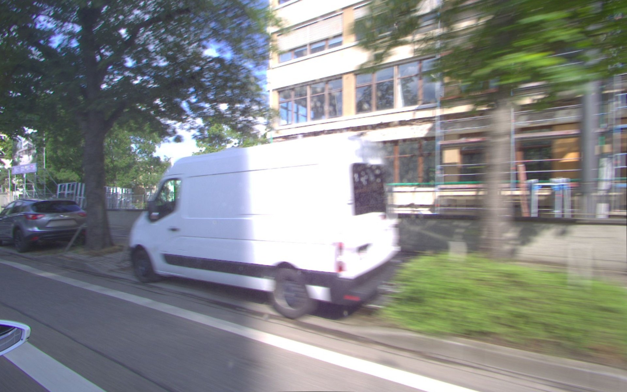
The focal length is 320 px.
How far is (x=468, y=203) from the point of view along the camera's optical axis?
15.9 meters

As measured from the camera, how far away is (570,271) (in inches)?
256

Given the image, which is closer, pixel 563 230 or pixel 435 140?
pixel 563 230

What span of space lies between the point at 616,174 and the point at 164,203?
1689 cm

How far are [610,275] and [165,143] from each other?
35.8 ft

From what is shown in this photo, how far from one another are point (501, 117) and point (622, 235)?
3.25 m

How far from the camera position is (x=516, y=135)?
15.6 meters

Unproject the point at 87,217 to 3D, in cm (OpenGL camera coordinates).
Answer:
(-672, -44, -951)

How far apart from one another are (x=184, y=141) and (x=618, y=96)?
12.8 meters

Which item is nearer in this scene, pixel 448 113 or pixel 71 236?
pixel 448 113

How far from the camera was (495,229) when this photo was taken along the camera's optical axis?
292 inches

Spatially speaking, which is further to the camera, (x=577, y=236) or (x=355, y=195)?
(x=577, y=236)

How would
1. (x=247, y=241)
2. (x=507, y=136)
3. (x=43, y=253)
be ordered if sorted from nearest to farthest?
1. (x=247, y=241)
2. (x=43, y=253)
3. (x=507, y=136)

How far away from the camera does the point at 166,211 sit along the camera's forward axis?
5.89m

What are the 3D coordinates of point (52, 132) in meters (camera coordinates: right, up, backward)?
(-9.09, 2.32, -11.15)

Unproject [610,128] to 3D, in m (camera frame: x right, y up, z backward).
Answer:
(10.51, 2.49, -11.37)

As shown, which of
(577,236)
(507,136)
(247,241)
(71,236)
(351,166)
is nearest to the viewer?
(247,241)

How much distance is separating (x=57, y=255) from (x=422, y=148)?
17.7m

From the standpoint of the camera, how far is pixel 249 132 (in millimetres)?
9671

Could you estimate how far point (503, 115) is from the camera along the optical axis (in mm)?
6282

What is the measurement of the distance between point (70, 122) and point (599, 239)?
13475mm

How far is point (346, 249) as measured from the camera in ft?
17.3

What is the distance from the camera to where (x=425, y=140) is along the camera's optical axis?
15.5m
